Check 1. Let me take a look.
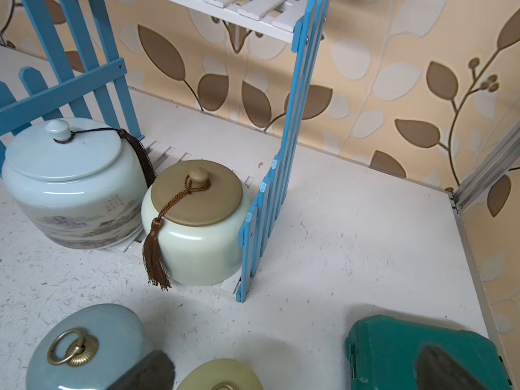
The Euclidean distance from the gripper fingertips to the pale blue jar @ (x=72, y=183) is 0.289 m.
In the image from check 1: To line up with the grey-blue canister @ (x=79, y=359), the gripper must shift left.
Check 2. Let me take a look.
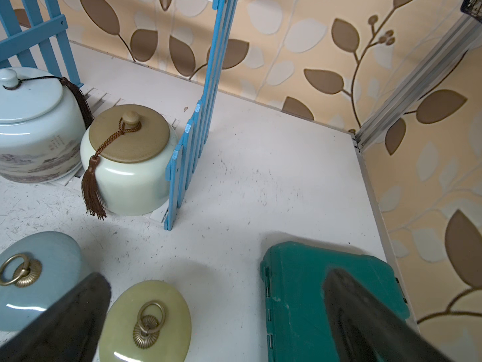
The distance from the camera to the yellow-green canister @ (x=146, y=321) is 0.198 m.
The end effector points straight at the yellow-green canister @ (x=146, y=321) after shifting 0.060 m left and 0.122 m down.
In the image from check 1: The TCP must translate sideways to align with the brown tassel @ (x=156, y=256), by 0.148 m left.
